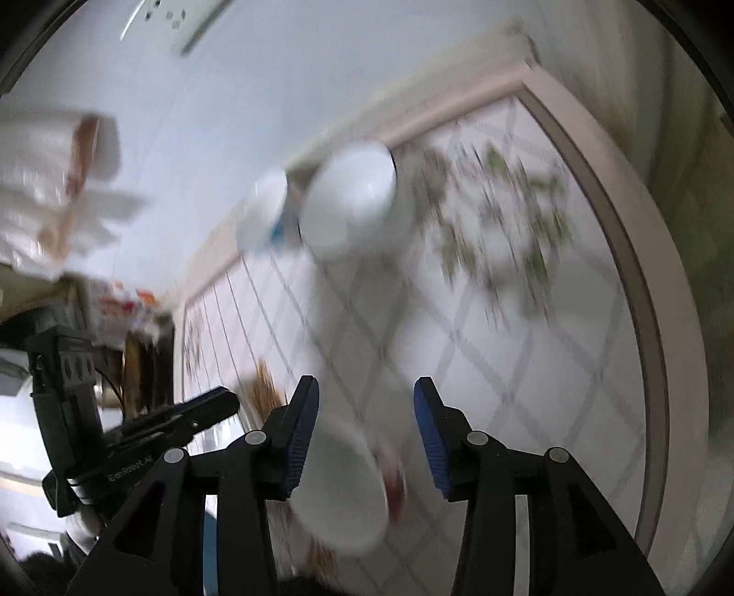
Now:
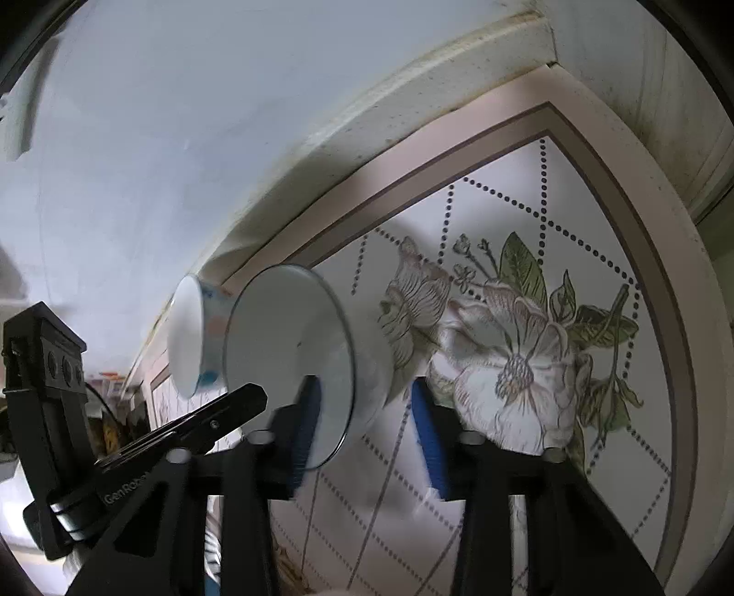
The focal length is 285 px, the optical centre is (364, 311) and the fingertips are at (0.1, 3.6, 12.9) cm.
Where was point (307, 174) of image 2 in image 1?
[371, 115]
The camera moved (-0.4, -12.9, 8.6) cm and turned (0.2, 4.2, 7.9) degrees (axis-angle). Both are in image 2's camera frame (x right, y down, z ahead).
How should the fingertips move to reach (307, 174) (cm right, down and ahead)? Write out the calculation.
Same point in image 1: (371, 115)
Lens distortion: too large to triangulate
Depth by eye ≈ 18.7 cm
Right of the camera ≈ -4.1 cm
Down from the camera ≈ -10.0 cm
From the fingertips = (right, down, depth) - fingertips = (-4.1, -10.0, 18.7) - (0.1, 3.6, 12.9) = (-4.2, -13.6, 5.8) cm
Is that point where the fingertips would close? no
